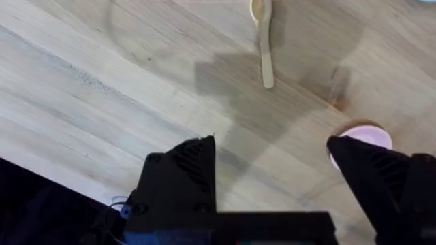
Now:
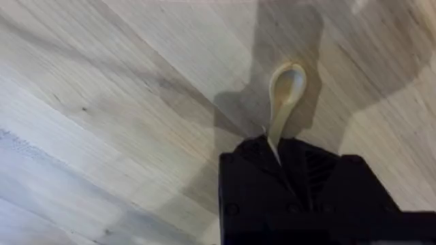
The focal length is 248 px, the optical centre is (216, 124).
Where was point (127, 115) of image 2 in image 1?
[173, 56]
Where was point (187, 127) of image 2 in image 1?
[211, 56]
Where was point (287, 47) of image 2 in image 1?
out of view
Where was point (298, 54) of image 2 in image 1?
out of view
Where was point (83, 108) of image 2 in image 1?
[148, 58]
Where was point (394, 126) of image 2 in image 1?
[355, 16]
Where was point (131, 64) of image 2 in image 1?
[170, 19]
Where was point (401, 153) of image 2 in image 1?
[373, 38]
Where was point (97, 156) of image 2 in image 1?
[161, 94]
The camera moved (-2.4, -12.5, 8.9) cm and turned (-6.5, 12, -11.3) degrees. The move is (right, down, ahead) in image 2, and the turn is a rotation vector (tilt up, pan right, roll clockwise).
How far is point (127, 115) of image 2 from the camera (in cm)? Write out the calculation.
Match in image 1: (173, 56)
Lens distortion: small
Corrected for the turn = (173, 56) rotated by (6.5, -12, 11.3) degrees = (133, 6)
Shift in y = 6 - 115 = -109 px
Pixels from centre = 6 - 124 = -118 px
Depth = (focal length × move down - pixels from centre × move ahead) / shift = (248 × (-12.5) - (-118) × 8.9) / (-109) = (-3100 - (-1050.2)) / (-109) = -2049.8 / (-109) = 18.8 cm
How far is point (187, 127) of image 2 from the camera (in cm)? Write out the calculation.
Match in image 1: (211, 56)
Lens distortion: small
Corrected for the turn = (211, 56) rotated by (6.5, -12, 11.3) degrees = (174, 18)
Shift in y = 18 - 127 = -109 px
Pixels from centre = 18 - 124 = -106 px
Depth = (focal length × move down - pixels from centre × move ahead) / shift = (248 × (-12.5) - (-106) × 8.9) / (-109) = (-3100 - (-943.4)) / (-109) = -2156.6 / (-109) = 19.8 cm
